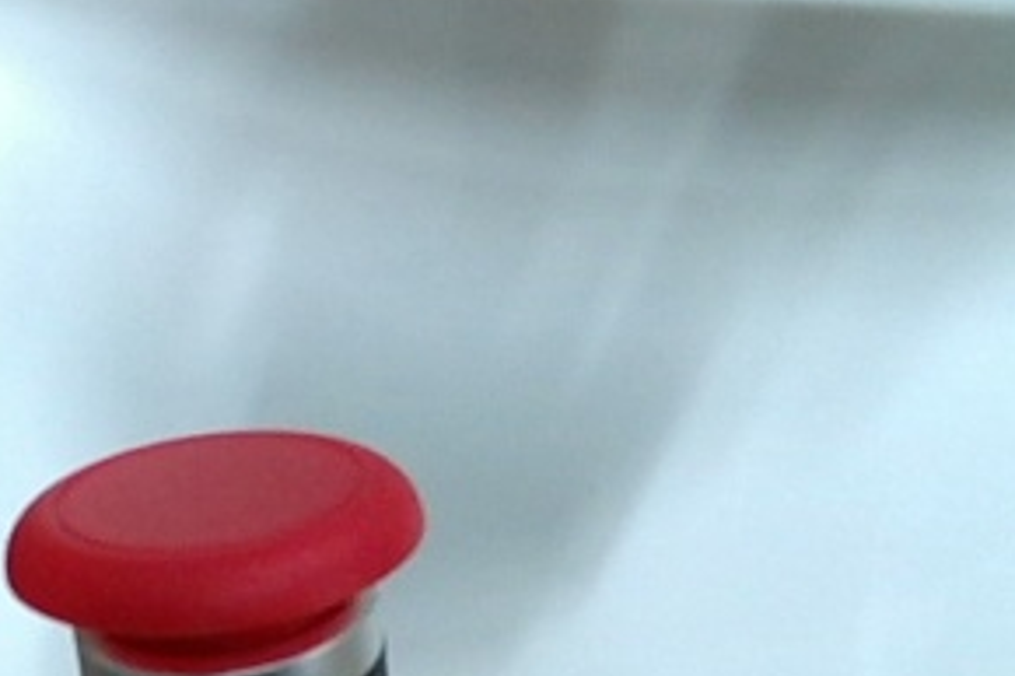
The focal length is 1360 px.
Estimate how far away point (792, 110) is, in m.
0.150
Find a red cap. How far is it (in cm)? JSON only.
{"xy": [225, 551], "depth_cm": 12.3}
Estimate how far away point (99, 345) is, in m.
0.181
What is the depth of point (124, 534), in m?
0.127
